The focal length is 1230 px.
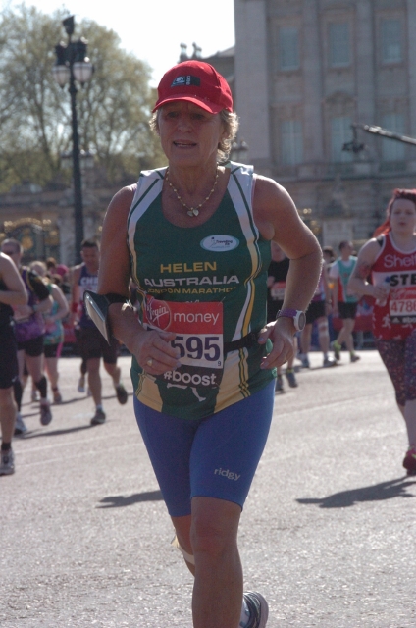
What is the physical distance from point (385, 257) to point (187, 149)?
4.75 meters

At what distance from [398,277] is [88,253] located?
5.36 metres

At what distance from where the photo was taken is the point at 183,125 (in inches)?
150

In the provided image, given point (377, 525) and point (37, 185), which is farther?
point (37, 185)

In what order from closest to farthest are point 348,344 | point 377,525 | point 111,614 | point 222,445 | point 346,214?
point 222,445 < point 111,614 < point 377,525 < point 348,344 < point 346,214

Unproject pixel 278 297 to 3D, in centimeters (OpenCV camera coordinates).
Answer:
(84, -19, 1472)

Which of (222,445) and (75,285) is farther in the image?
(75,285)

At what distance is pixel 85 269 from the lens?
1369 cm

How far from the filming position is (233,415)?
12.5 feet

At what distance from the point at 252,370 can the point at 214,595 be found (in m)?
0.71

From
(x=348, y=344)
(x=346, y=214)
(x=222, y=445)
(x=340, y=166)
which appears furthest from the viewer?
(x=340, y=166)

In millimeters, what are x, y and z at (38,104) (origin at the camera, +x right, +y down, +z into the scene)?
(-8953, -11081, 65188)

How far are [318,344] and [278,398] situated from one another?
9711mm

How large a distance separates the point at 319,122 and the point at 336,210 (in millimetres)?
20861

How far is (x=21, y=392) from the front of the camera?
11758 millimetres

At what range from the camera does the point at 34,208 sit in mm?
53562

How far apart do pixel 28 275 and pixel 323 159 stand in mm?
49819

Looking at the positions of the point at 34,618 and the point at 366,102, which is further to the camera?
the point at 366,102

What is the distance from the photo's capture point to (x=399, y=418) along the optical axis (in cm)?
1180

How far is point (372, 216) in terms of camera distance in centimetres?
5588

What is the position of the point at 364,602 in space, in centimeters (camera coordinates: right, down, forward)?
(62, 114, 486)

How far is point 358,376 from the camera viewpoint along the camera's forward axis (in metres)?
17.5

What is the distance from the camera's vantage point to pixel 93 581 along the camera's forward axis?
17.7 ft
